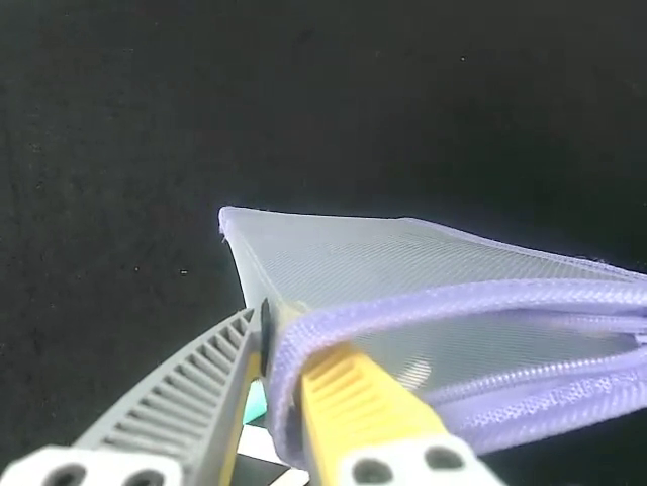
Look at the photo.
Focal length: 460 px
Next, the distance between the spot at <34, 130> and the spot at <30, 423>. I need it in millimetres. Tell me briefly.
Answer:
My estimate is 203 mm.
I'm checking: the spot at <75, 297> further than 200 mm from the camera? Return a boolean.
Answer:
True
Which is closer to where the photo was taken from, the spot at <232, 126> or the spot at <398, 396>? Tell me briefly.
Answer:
The spot at <398, 396> is nearer.
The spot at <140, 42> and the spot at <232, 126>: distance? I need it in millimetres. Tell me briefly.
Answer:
It comes to 98 mm.
